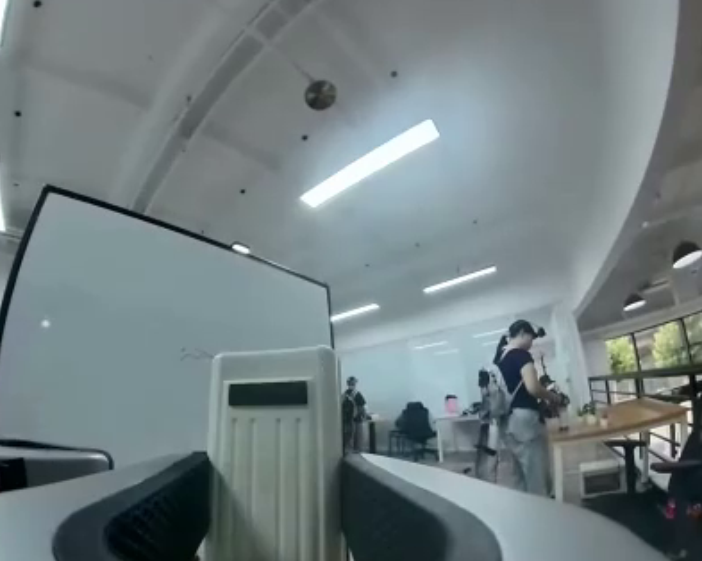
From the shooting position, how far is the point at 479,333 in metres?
4.876

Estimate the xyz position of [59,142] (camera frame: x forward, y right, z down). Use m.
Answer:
(1.531, -2.642, -1.491)

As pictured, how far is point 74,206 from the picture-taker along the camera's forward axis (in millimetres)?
499

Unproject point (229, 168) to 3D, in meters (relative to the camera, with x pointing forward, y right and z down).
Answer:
(2.755, -1.305, -1.300)

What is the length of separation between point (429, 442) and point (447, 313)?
2.424 metres

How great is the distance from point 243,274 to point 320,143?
2.305 meters

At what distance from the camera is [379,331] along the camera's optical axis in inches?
231.41

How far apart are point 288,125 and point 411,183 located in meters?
1.709

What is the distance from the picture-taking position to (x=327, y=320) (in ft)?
4.217

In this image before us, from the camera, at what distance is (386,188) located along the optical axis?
138.85 inches

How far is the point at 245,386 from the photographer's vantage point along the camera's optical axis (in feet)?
0.309

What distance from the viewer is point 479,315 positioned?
5020 millimetres

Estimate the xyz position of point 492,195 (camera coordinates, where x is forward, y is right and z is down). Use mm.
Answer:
(3813, 2040, -1223)

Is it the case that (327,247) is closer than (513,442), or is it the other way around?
(513,442)

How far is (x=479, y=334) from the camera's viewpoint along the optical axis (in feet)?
15.947

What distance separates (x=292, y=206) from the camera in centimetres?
352.5

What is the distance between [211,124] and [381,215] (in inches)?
99.74

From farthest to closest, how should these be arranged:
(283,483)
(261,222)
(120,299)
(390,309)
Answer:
(390,309)
(261,222)
(120,299)
(283,483)

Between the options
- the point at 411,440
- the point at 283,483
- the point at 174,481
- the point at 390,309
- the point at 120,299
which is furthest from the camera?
the point at 390,309

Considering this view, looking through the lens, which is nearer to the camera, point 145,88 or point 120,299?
point 120,299

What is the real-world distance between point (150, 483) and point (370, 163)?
91.62 inches

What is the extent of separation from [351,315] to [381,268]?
4.577 ft
